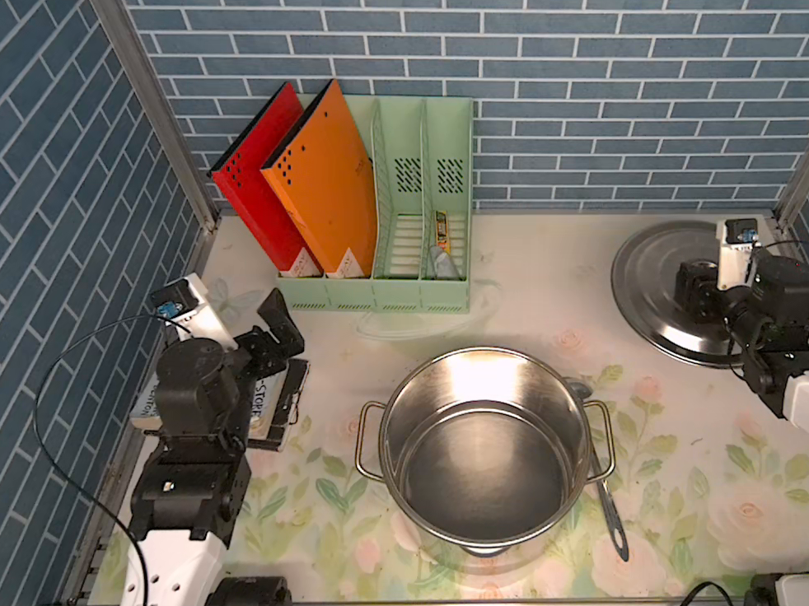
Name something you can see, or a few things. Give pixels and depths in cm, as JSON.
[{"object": "steel ladle spoon", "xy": [616, 529], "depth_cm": 84.0}, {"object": "stainless steel pot", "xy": [484, 451], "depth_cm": 92.6}, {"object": "green file organizer rack", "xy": [411, 145], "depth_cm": 106.6}, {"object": "small booklet in rack", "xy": [445, 267], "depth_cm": 111.9}, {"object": "orange folder", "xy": [319, 177], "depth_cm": 91.7}, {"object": "red folder", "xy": [240, 176], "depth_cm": 88.7}]
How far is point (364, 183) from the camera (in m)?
1.073
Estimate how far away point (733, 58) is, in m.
1.003
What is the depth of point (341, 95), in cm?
102.5
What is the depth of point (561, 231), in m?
1.211
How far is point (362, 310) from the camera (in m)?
1.063
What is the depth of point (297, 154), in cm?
90.2
